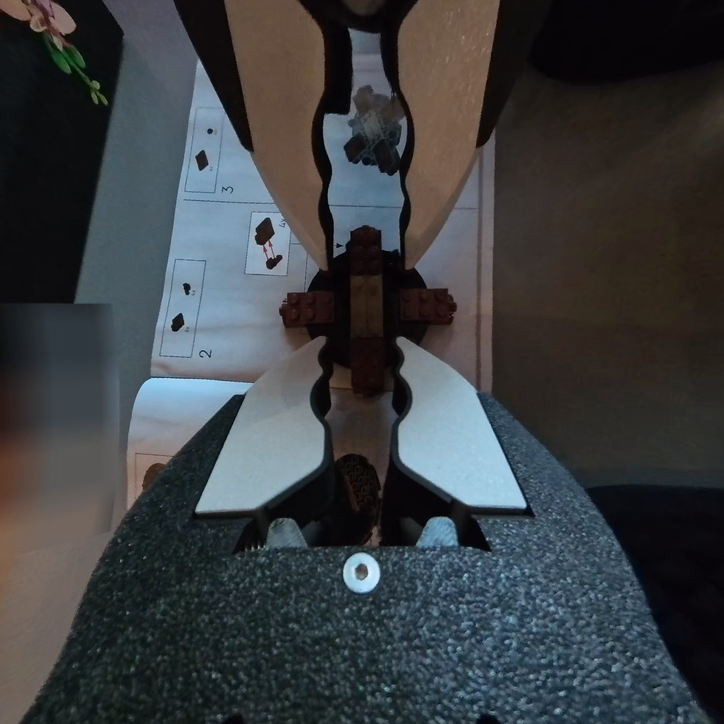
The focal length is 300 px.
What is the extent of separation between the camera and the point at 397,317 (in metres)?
0.151

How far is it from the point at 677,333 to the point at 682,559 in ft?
0.337

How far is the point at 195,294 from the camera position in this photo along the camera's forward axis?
16.6cm

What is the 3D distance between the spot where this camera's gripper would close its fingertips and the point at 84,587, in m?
0.181

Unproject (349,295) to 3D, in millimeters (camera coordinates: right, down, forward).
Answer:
(-6, -34, 154)

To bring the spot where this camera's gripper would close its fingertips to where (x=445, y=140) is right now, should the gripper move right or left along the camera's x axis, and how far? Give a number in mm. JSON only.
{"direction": "right", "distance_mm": 27}

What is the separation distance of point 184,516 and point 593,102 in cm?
26.5

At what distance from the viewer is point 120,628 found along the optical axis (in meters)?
0.047

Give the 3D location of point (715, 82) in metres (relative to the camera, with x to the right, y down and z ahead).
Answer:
(0.195, -0.154, 0.168)

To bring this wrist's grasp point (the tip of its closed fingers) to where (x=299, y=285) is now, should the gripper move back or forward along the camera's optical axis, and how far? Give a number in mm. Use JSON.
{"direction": "forward", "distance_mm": 20}

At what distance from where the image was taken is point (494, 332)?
0.512 ft

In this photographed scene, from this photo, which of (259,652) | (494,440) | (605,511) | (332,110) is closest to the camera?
(259,652)

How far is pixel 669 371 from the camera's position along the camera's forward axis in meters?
0.150

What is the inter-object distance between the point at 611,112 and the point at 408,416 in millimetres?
215

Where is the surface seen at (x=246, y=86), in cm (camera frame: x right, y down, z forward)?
(-3.5, -8.4, 9.2)

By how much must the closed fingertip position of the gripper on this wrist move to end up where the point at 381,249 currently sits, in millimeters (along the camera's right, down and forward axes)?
(9, -48, 10)

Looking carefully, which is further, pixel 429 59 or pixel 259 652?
pixel 429 59

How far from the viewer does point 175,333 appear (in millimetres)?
163

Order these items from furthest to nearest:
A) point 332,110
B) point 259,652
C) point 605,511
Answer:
1. point 605,511
2. point 332,110
3. point 259,652

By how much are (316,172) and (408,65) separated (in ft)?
0.133

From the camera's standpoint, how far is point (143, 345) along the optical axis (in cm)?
16.3

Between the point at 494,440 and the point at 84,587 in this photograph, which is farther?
the point at 84,587

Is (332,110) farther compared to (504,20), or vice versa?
(332,110)

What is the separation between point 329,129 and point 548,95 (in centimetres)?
12.5

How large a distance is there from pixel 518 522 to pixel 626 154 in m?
0.211

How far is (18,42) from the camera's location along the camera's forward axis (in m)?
0.134

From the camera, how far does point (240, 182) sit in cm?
17.3
